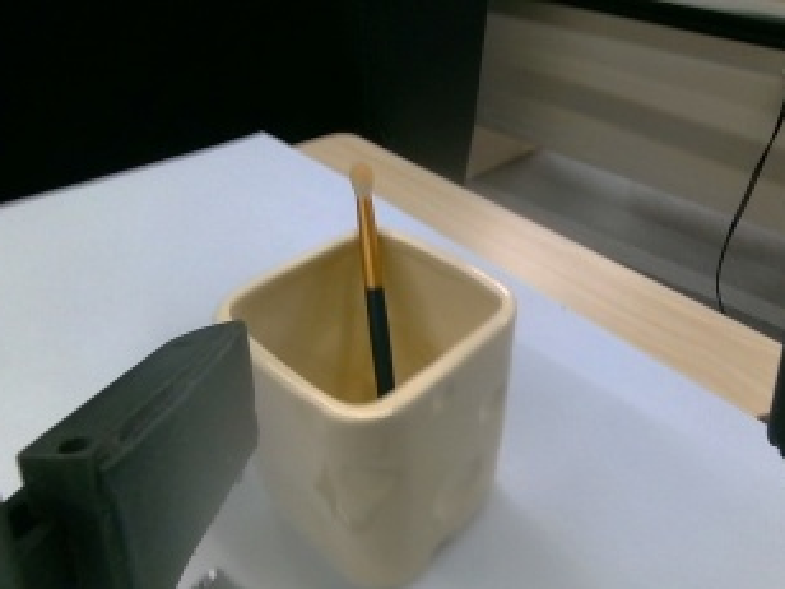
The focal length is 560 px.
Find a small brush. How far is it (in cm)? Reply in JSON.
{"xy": [368, 274], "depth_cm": 21.5}
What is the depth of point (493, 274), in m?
0.396
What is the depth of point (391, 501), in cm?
17.8
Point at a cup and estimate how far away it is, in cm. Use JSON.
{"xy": [373, 421], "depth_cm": 15.1}
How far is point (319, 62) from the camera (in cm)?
95.7
